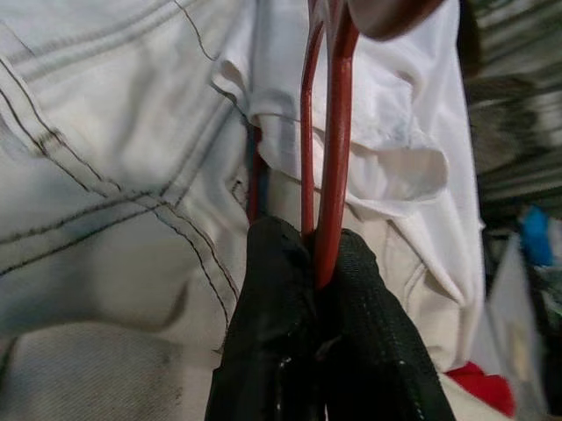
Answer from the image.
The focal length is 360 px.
Query: Has pixel (x=196, y=169) got more than 30 cm of space between it and the camera? Return a boolean.
Result: False
Query: Camera distance of pixel (x=408, y=325) in cm? Just the number.
Result: 6.3
Query: Q: distance between pixel (x=227, y=340) and pixel (x=408, y=325) in cm? Just the number.
Result: 3.2
